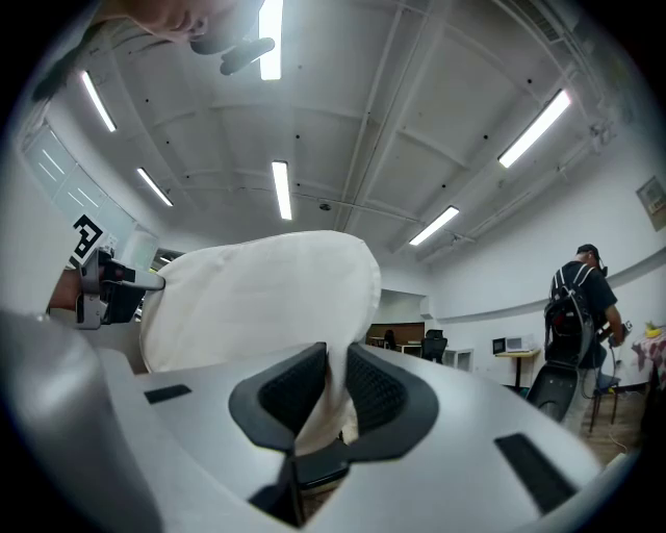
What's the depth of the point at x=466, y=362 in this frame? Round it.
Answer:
Around 2.4m
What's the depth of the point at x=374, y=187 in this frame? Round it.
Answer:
Around 2.7m
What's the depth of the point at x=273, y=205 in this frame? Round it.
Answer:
Around 3.7m
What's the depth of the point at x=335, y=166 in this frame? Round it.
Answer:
Around 2.5m
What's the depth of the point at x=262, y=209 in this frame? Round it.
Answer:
Around 3.8m
